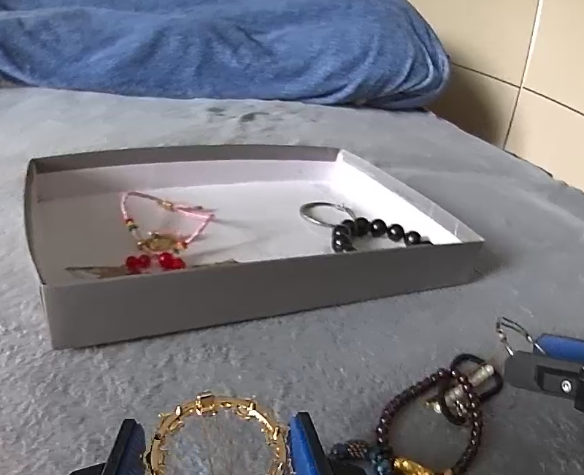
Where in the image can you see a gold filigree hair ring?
[217,468]

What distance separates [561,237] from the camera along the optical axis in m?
0.509

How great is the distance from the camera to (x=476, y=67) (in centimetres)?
164.1

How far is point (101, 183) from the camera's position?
0.335 metres

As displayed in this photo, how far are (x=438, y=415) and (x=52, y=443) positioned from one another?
0.170 meters

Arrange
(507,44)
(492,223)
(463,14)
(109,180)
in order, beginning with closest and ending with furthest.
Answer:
(109,180) < (492,223) < (507,44) < (463,14)

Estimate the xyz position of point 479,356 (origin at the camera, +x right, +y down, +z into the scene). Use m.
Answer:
(0.114, 0.065, 0.245)

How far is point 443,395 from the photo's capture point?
0.667 ft

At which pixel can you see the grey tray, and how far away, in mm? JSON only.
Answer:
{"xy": [270, 294], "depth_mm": 225}

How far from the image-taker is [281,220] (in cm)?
34.7

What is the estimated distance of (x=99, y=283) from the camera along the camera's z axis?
0.564 ft

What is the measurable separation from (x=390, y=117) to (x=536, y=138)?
2.568 feet

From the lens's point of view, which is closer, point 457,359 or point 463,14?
point 457,359

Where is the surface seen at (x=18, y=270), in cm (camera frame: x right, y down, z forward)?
(-15.9, 1.4, 22.9)

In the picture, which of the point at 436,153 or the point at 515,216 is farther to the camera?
the point at 436,153

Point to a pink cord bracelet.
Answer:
(168,218)

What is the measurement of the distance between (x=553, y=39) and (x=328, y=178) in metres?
1.402

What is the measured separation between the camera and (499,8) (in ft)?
4.854

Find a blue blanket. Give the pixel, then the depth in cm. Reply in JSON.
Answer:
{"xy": [175, 35], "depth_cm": 89.2}

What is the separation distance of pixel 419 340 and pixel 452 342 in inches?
0.94

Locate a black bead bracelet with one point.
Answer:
(372,232)

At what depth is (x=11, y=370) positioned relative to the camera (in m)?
0.162
